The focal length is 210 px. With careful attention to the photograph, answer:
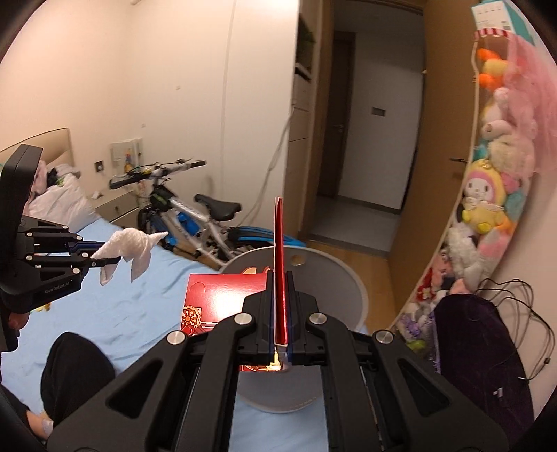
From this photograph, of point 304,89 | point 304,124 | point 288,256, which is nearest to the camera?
point 288,256

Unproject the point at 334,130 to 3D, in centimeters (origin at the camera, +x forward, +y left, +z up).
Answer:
(250.7, -71.7, 120.3)

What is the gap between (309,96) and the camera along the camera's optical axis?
1.274 metres

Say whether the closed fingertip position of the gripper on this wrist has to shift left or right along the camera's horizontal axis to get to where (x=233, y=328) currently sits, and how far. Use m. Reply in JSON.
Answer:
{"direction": "left", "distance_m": 0.018}

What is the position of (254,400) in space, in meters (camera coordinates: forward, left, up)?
(0.301, 0.045, -0.334)

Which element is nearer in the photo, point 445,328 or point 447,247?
point 445,328

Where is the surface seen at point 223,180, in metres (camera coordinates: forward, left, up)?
(1.284, 0.343, 0.270)

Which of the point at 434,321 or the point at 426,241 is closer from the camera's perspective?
the point at 434,321

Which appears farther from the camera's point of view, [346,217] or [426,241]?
[346,217]

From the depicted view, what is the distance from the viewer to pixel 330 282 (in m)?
0.374

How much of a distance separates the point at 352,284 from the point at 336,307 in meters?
0.074

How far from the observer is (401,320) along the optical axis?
765mm

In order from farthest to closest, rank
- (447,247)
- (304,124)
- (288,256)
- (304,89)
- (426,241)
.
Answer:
(304,124) > (304,89) > (426,241) > (447,247) > (288,256)

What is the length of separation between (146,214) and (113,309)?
2.636 feet

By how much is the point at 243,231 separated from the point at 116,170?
58.51 inches

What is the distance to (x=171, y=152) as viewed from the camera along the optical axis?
1.334 metres

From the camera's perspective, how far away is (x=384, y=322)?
1115 millimetres

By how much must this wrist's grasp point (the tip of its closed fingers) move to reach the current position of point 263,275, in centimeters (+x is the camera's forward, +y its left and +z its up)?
(5.1, 1.4, -0.8)

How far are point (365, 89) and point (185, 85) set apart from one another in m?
2.139

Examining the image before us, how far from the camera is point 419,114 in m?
2.022

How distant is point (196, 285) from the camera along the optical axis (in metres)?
0.178

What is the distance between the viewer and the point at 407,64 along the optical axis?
1763 millimetres

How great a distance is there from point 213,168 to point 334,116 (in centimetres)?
190.7

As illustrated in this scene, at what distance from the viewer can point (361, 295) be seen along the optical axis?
290 mm

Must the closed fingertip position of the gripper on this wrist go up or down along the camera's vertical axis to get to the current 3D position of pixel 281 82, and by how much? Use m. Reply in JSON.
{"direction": "up", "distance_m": 0.756}

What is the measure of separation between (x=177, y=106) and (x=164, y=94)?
185mm

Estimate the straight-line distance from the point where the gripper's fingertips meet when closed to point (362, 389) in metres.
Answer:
0.089
